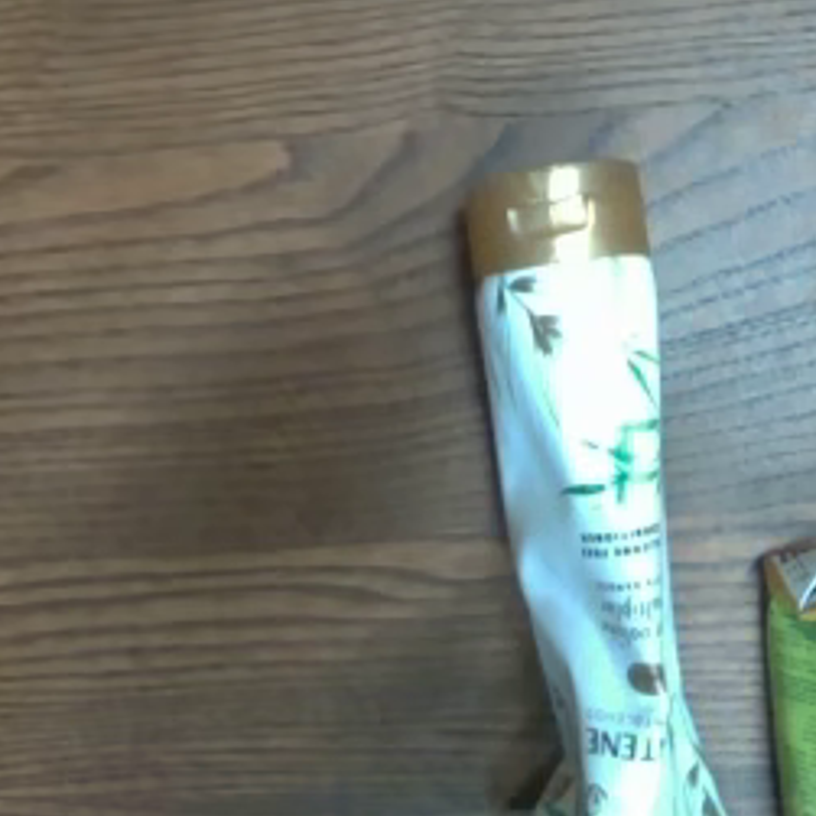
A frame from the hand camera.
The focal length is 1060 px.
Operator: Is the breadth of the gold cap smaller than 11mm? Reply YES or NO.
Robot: NO.
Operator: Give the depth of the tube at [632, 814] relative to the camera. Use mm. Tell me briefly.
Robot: The tube at [632, 814] lies at roughly 248mm from the camera.
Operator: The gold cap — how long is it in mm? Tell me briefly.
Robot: The span of the gold cap along its longest direction is 46mm.
